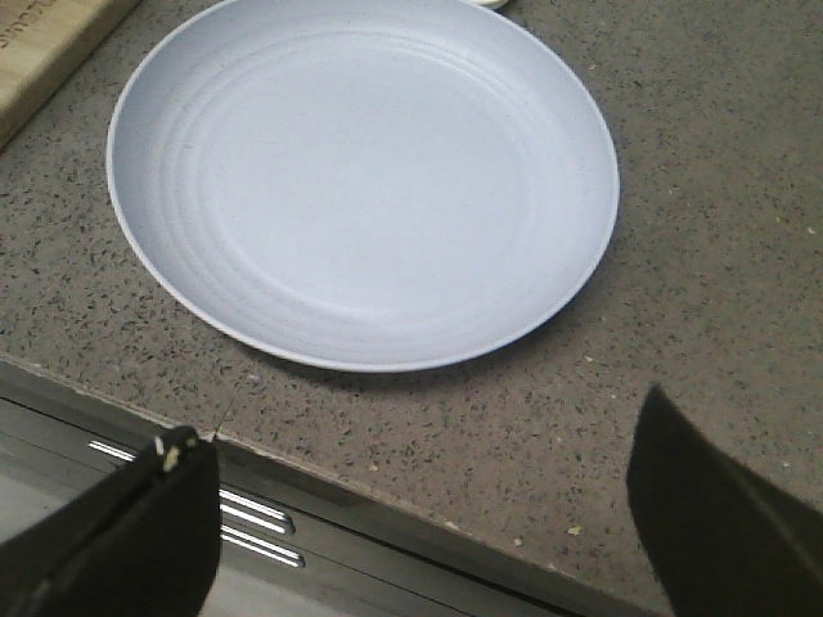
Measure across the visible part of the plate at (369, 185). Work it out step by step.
Actual size ~ 22.0 cm
Edges: (109, 185), (617, 185)
Size in pixels = 617 - 109 = 508 px
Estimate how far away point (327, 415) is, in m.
0.25
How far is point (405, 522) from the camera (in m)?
0.25
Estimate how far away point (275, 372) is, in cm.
26.1
